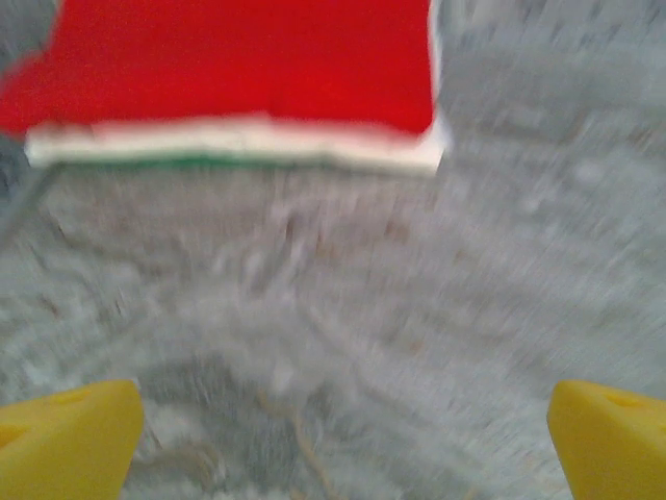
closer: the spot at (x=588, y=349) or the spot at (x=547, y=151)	The spot at (x=588, y=349).
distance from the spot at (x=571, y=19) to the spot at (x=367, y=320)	15 inches.
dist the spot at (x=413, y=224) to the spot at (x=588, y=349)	4 inches.
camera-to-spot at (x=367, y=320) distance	8 inches.
